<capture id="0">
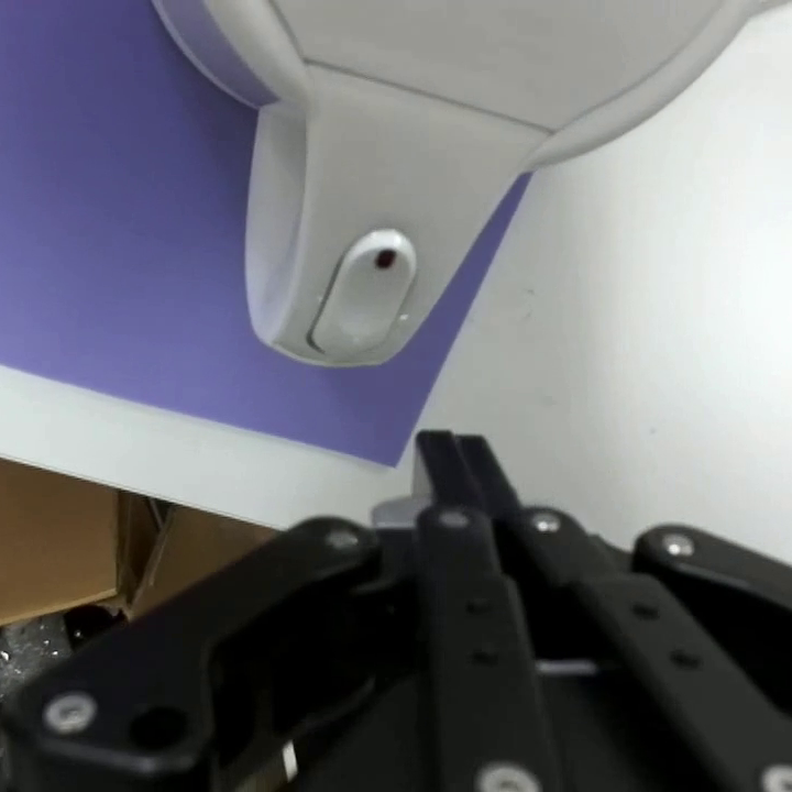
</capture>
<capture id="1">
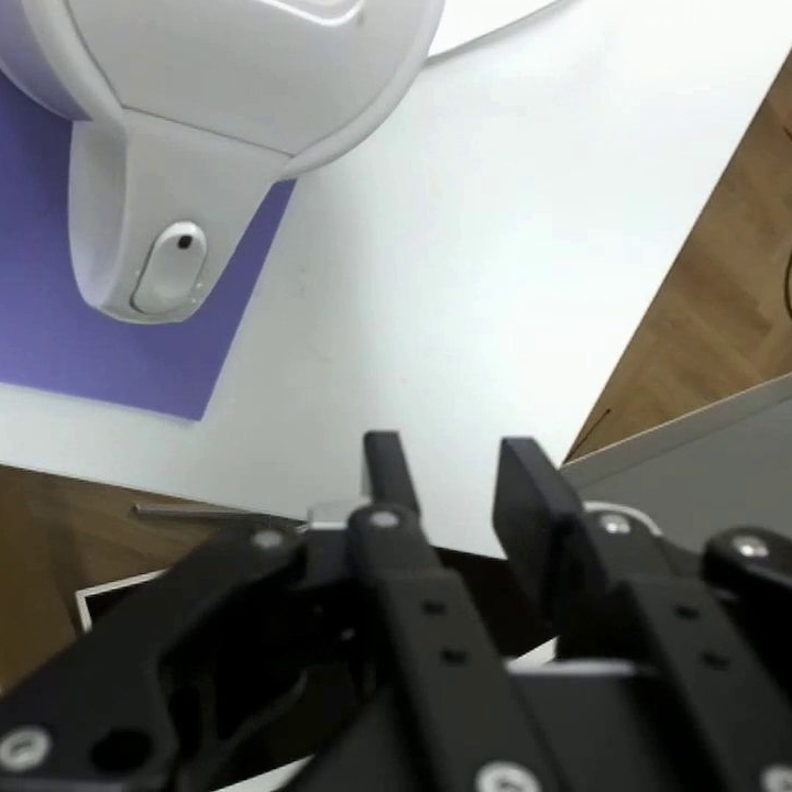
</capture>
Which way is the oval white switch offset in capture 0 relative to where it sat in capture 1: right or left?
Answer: right
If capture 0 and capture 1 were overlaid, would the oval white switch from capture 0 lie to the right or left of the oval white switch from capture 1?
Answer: right
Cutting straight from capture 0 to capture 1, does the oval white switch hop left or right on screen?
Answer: left
